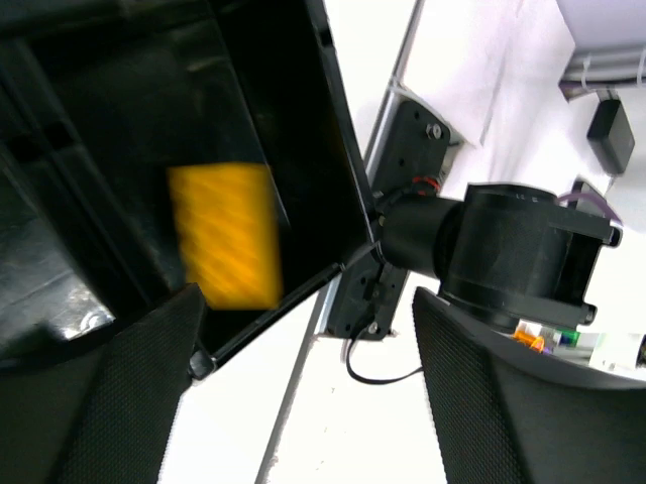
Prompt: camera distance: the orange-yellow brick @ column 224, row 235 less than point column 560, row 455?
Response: Nope.

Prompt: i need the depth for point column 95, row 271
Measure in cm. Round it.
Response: 13 cm.

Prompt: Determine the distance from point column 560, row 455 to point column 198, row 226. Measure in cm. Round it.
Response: 17 cm.

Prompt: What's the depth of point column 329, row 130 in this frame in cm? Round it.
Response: 19 cm.

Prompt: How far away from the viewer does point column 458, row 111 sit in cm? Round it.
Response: 35 cm.

